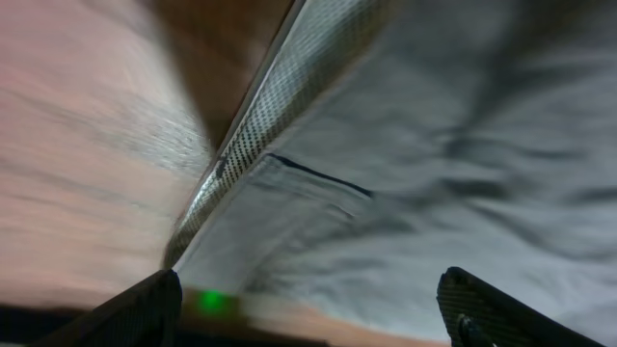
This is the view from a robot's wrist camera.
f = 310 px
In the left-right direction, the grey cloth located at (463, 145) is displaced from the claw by 2.2 inches to the right.
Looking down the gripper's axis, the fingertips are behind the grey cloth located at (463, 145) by 1.4 inches.
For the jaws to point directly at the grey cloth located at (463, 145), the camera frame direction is up.
